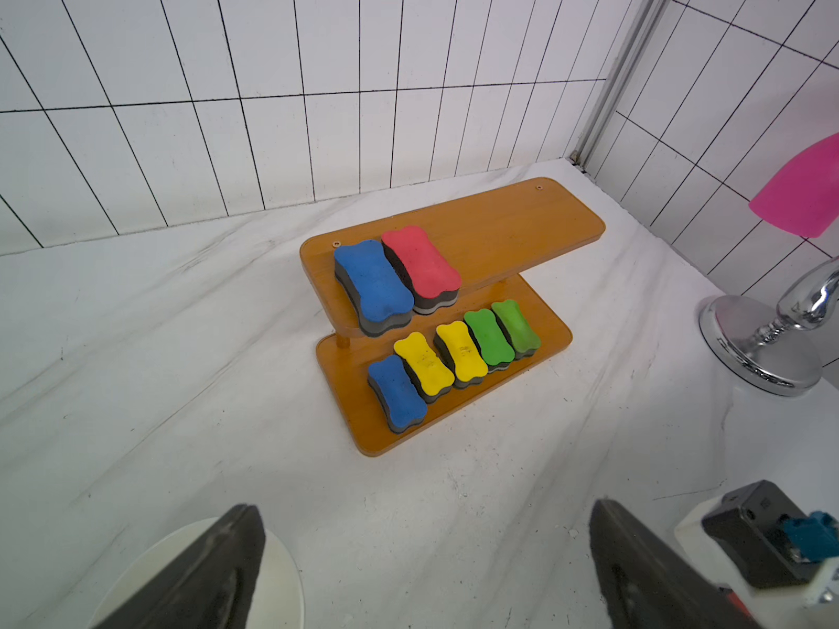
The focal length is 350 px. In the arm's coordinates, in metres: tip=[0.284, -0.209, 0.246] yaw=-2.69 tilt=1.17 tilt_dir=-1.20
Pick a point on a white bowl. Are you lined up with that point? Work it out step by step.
White bowl: pixel (284, 582)
Going straight down, the gripper lands at: (366, 592)
Offset right in the picture ≈ -0.056 m
Offset up in the picture ≈ 0.002 m
Picture right, in the arm's axes = (cos(yaw), sin(yaw)) = (cos(-2.69), sin(-2.69)) = (-0.900, -0.436)
Picture up, in the arm's axes = (-sin(yaw), cos(yaw)) = (0.436, -0.900)
Move = offset right × picture right + offset up × picture up = -0.056 × (-0.900, -0.436) + 0.002 × (0.436, -0.900) = (0.051, 0.023) m
New position = tip + move = (0.284, -0.209) + (0.051, 0.023) = (0.335, -0.186) m
Length of the move = √(0.051² + 0.023²) = 0.056 m
Lined up (within 0.02 m)? 0.056 ≥ 0.02, so no
